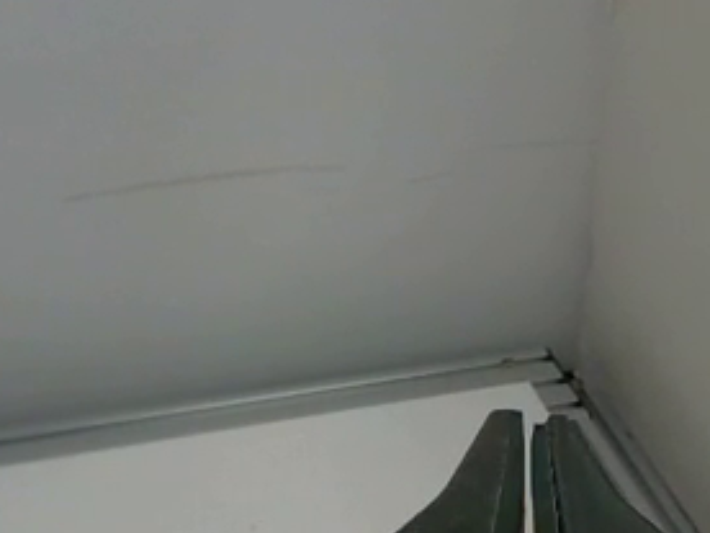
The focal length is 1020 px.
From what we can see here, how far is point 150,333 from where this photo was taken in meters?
0.73

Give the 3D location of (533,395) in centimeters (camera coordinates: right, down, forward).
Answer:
(12.9, 9.3, 72.1)

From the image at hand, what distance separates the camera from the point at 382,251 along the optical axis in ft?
2.43

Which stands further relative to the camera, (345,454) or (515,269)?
(515,269)

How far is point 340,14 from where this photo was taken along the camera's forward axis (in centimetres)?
65.0

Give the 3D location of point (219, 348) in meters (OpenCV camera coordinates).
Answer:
(-0.093, 0.059, 0.748)

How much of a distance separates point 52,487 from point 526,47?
16.19 inches

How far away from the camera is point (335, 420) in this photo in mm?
702

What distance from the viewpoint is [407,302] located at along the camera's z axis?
76.6 cm

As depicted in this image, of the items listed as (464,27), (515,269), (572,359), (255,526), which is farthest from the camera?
(572,359)

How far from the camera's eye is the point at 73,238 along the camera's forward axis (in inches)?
27.00

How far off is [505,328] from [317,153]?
21.7cm

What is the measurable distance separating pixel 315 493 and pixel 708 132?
327 millimetres

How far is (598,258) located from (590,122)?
0.350 feet

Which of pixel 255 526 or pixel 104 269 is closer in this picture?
pixel 255 526

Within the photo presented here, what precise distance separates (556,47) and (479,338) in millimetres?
239

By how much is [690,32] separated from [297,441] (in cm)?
36.2

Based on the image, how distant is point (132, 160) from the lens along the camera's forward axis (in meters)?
0.67

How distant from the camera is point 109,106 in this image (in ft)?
2.13

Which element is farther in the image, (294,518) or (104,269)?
(104,269)

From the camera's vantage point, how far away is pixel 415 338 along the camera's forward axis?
785 mm

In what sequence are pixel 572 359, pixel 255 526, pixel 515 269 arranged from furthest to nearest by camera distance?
pixel 572 359
pixel 515 269
pixel 255 526

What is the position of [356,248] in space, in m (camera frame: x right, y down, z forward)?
(0.003, -0.013, 0.734)
